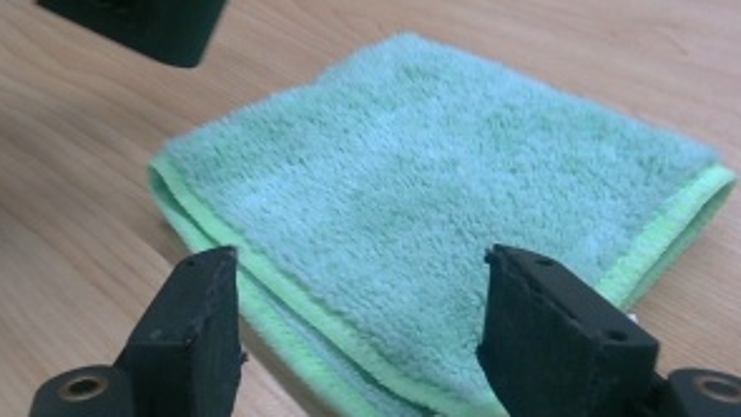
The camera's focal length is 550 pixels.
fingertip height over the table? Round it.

I'd estimate 4 centimetres.

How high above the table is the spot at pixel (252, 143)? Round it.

It's 2 centimetres up.

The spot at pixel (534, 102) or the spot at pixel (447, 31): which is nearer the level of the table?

It's the spot at pixel (447, 31).

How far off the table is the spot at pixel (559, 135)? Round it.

It's 2 centimetres up.

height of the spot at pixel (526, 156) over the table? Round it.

It's 2 centimetres up.

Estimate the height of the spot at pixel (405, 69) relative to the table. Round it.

It's 2 centimetres up.

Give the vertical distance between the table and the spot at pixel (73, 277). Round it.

It's 0 centimetres up.

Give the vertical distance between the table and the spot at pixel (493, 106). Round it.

Its height is 2 centimetres.

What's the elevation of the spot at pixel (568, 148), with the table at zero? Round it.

Its height is 2 centimetres.

